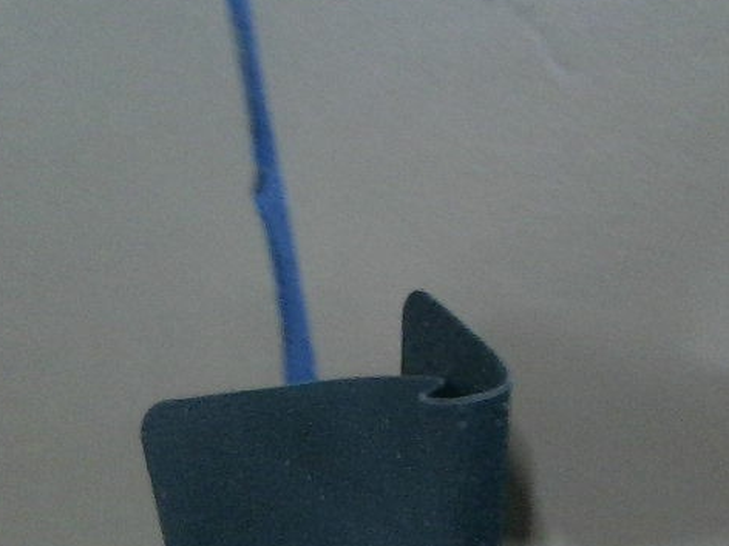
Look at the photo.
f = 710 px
Depth estimate for the point at (618,502), please.
A) 12.0 cm
B) 16.9 cm
C) 8.6 cm
D) 6.1 cm
B) 16.9 cm
hey which is further back, the point at (119,508) or the point at (516,284)
A) the point at (119,508)
B) the point at (516,284)
A) the point at (119,508)
Compute the depth of the point at (672,20) in camera coordinates.
A) 30.1 cm
B) 15.2 cm
B) 15.2 cm
Please report the distance between the lens and the point at (657,287).
A) 16.0 cm
B) 9.6 cm
A) 16.0 cm
Distance from camera: which is greater, the point at (607,514) or the point at (145,232)?
A) the point at (607,514)
B) the point at (145,232)
B) the point at (145,232)
how far away is the point at (145,232) from the point at (672,20)
A) 3.1 cm
B) 14.5 cm
C) 1.4 cm
D) 6.7 cm
B) 14.5 cm
